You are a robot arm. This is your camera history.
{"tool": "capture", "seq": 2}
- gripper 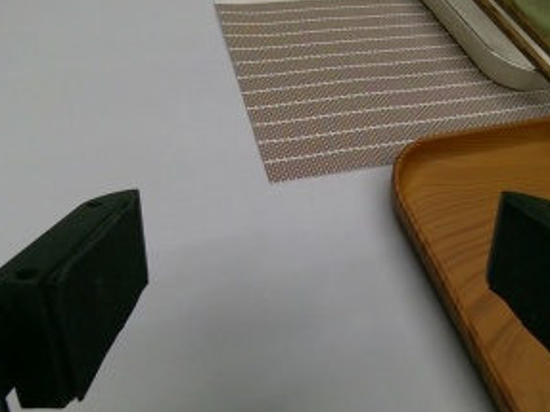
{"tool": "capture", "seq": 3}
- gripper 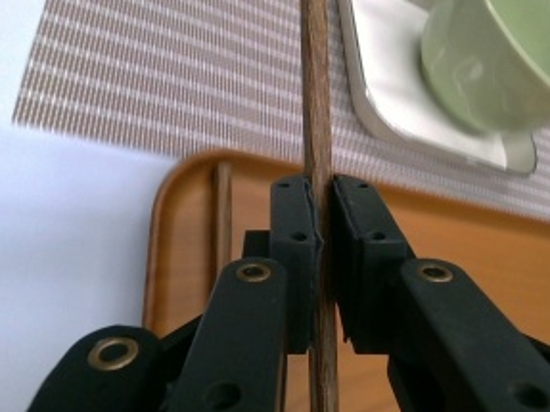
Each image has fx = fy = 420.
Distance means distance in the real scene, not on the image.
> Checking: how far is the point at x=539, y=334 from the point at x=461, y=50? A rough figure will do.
0.16 m
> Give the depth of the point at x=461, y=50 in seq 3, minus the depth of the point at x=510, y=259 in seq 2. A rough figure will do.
0.14 m
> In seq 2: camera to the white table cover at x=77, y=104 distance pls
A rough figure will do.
0.21 m
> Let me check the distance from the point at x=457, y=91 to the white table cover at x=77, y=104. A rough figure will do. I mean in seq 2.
0.21 m
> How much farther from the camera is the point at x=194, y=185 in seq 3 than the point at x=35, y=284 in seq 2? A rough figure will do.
0.10 m
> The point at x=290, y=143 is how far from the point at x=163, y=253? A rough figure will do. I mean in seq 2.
0.08 m
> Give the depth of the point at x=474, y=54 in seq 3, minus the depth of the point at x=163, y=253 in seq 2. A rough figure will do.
0.05 m
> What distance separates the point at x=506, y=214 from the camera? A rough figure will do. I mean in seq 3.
0.24 m
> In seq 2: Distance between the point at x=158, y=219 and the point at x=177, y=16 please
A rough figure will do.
0.15 m
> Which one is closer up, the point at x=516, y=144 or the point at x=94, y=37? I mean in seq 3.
The point at x=94, y=37
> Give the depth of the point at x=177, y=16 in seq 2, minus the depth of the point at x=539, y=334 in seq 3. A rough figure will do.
0.04 m
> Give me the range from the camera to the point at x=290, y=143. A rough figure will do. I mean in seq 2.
0.21 m
